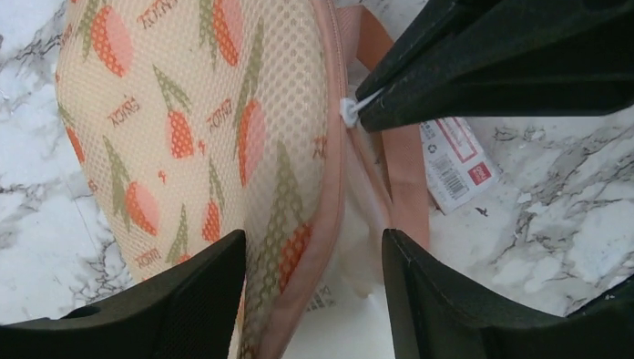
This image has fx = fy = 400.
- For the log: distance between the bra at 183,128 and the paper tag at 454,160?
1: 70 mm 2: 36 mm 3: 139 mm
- 3
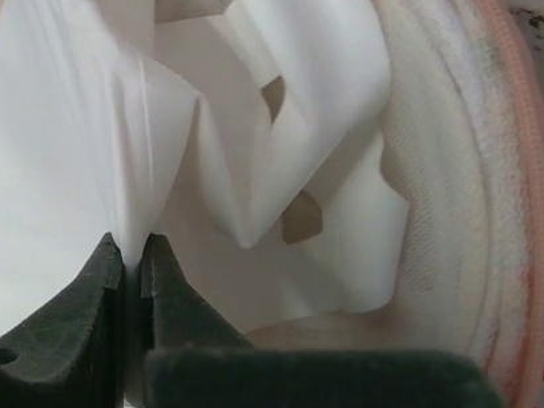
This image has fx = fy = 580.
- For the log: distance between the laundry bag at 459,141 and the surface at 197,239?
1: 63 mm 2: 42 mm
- 1
